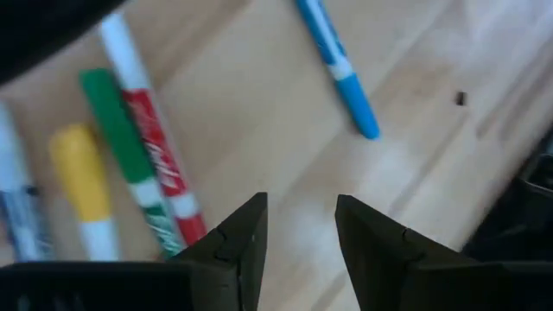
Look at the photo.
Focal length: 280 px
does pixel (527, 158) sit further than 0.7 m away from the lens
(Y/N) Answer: N
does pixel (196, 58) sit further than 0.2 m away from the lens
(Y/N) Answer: N
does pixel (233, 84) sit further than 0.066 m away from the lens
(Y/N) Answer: Y
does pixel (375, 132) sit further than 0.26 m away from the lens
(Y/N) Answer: N
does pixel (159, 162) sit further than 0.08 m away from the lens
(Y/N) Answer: Y
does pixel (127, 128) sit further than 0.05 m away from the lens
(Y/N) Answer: Y
